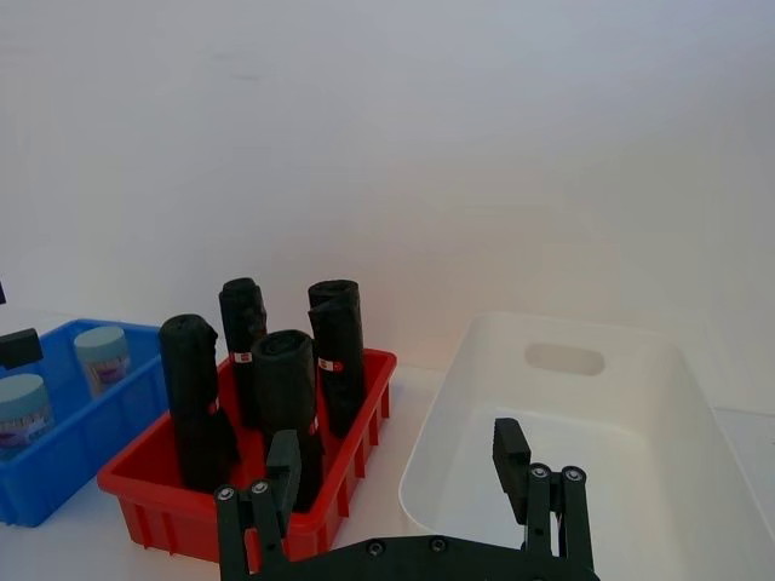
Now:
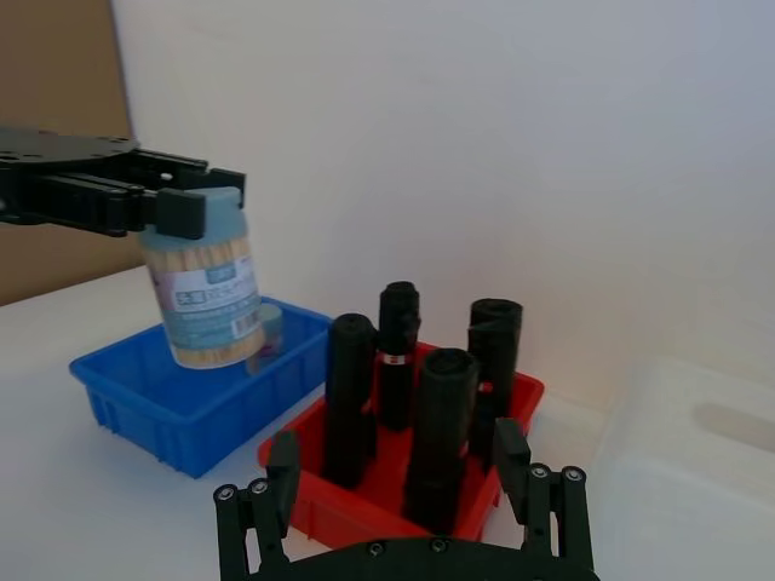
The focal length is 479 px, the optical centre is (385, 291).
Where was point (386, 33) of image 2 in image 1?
[194, 33]
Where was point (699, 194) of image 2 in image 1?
[497, 163]
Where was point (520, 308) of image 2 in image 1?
[356, 285]
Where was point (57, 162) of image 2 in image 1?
out of view
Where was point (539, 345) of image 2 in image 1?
[392, 322]
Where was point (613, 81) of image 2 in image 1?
[411, 68]
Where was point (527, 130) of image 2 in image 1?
[344, 119]
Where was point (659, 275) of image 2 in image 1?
[480, 239]
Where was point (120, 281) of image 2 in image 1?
out of view
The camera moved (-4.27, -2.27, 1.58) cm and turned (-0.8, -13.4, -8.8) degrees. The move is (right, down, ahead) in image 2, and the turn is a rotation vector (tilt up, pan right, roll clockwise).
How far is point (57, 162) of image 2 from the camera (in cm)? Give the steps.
Match in image 1: out of view, so can't triangulate
Estimated depth ≈ 18.9 cm
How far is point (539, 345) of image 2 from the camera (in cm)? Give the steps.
Match in image 1: (392, 322)
Lens distortion: small
Corrected for the turn = (392, 322) rotated by (0.8, 13.4, 8.8) degrees = (501, 326)
Shift in x = 501 - 539 = -38 px
Pixels from centre = 501 - 385 = 116 px
Depth = (focal length * move right - pixels from centre * move ahead) / shift = (479 * (-4.27) - 116 * 1.58) / (-38) = (-2045.33 - 183.28) / (-38) = -2228.61 / (-38) = 58.6 cm
